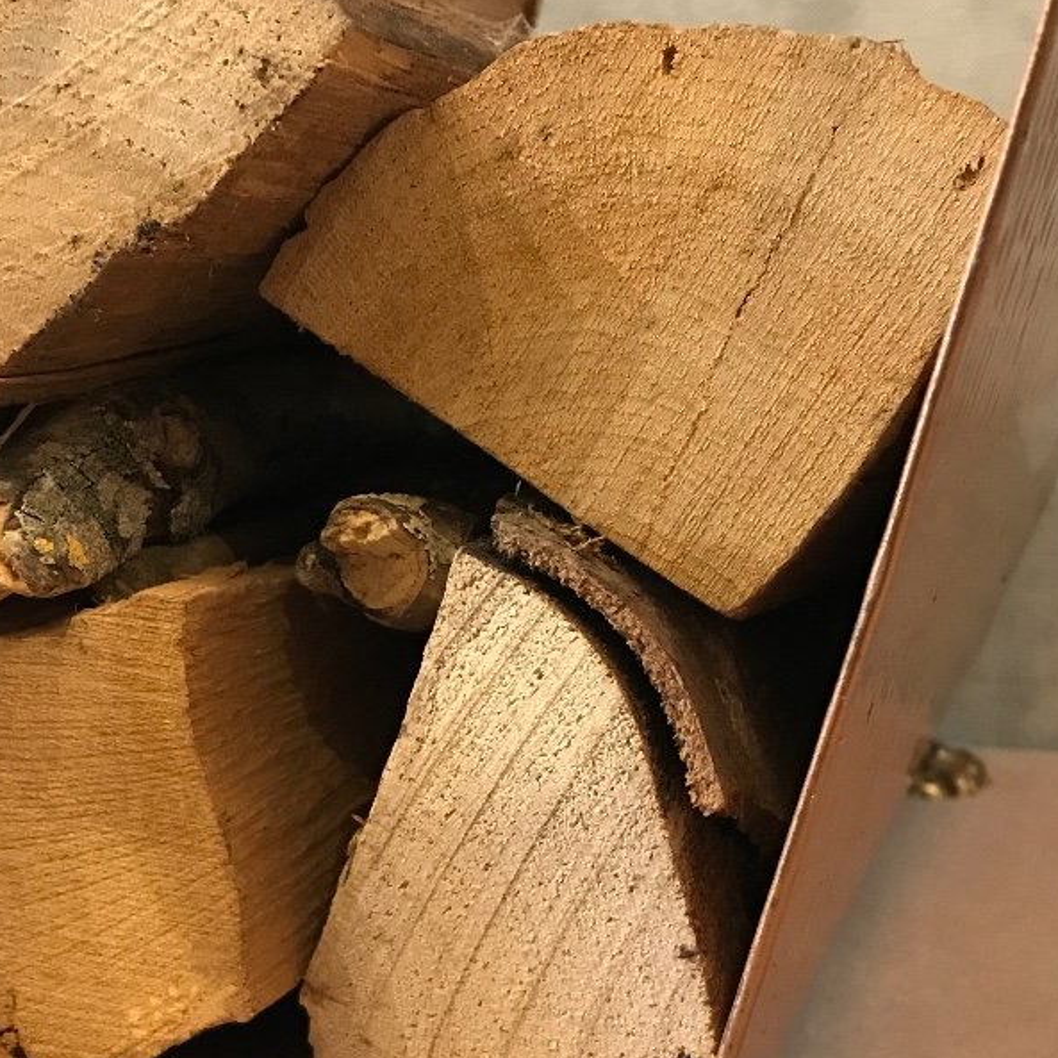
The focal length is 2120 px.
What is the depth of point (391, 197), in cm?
40.1
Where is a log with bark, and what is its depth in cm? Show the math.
Position in the image: (662, 277)
Endpoints: (277, 264), (951, 289)
Size in pixels = √((951 - 277)² + (289 - 264)²) = 674 px
Physical size ≈ 12.3 cm
Depth = focal length × physical size / size in pixels = 2120 × 12.3 / 674 = 38.7 cm
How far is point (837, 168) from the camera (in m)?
0.374
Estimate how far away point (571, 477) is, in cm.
39.9
